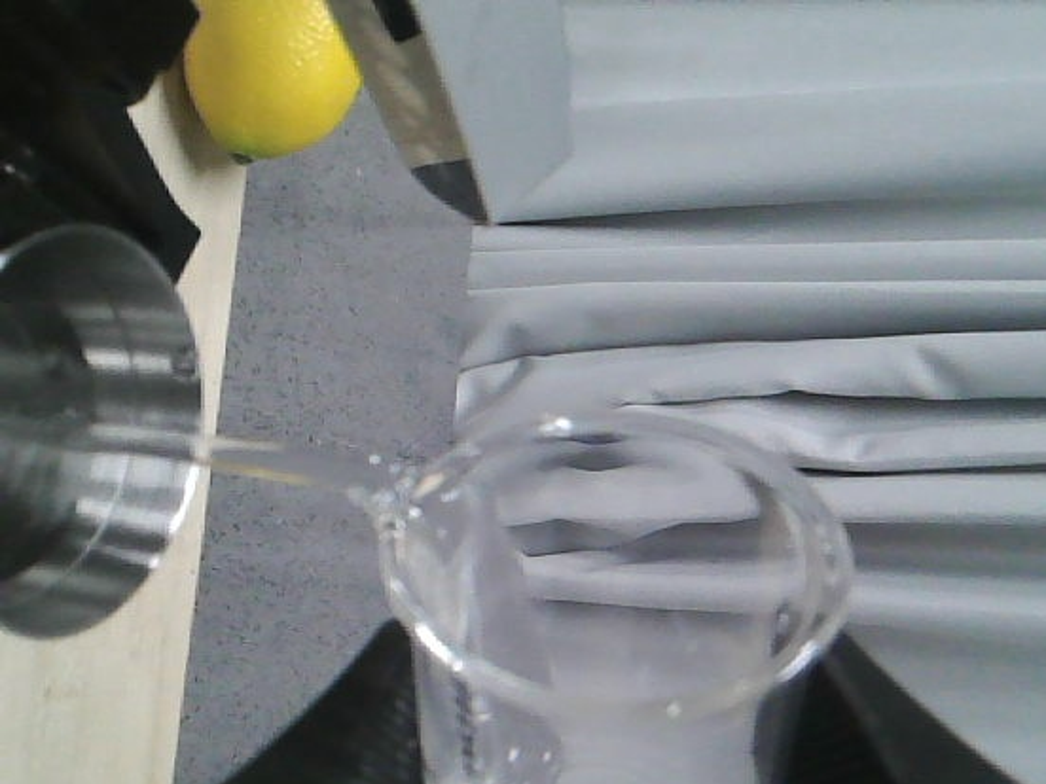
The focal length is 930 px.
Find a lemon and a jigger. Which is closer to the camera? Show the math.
Lemon: pixel (271, 71), depth ≈ 32.7 cm
Jigger: pixel (99, 349), depth ≈ 11.9 cm
Compare the depths: 11.9 < 32.7
Closer to the camera: jigger
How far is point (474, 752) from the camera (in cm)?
10.1
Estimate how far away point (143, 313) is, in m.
0.120
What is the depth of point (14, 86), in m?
0.133
